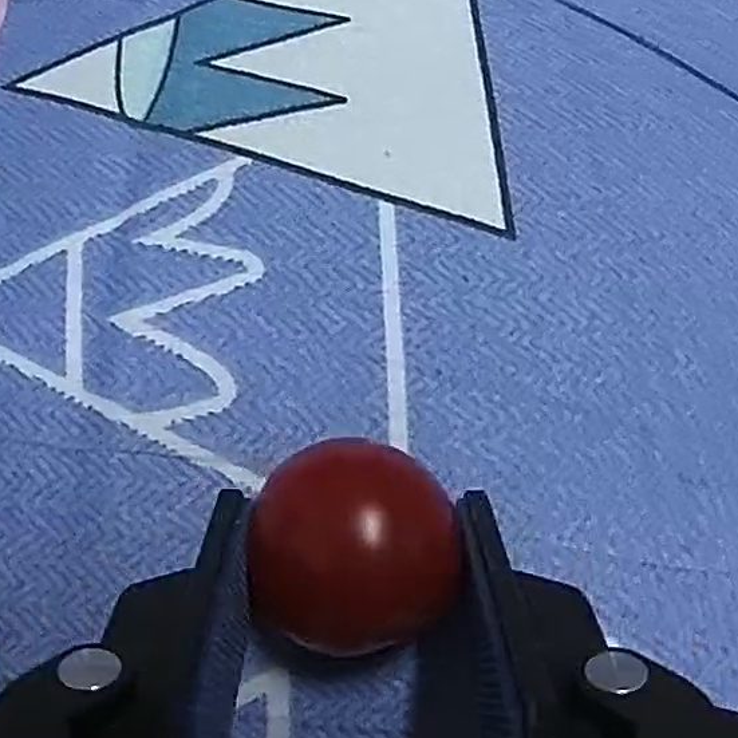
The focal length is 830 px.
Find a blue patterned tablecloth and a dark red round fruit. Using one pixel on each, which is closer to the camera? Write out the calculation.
Blue patterned tablecloth: at (486, 267), depth ≈ 15.2 cm
Dark red round fruit: at (356, 544), depth ≈ 10.5 cm
Compare the depths: 10.5 < 15.2
Closer to the camera: dark red round fruit
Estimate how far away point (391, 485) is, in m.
0.11
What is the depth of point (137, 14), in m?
0.18
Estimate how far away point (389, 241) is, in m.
0.15
